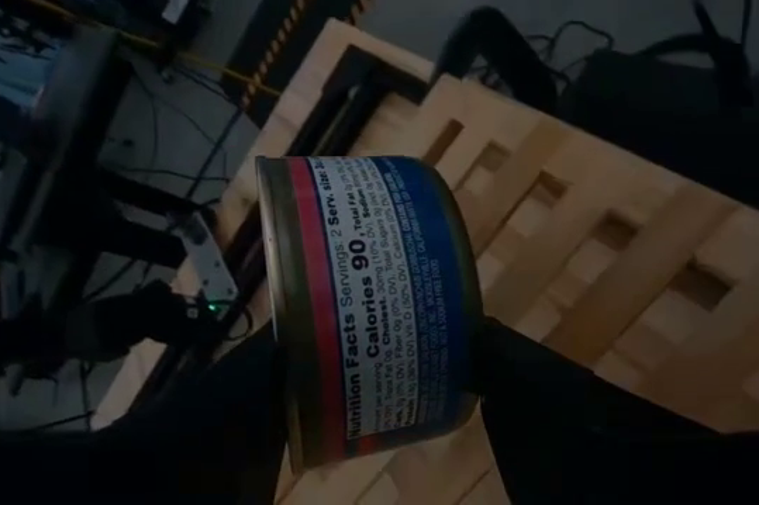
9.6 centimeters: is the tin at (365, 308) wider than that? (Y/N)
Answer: N
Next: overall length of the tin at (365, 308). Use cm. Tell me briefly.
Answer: The longest side of the tin at (365, 308) is approximately 6.6 centimeters.
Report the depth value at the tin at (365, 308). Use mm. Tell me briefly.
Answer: Seen from the camera, the tin at (365, 308) lies at a depth of 89 millimeters.
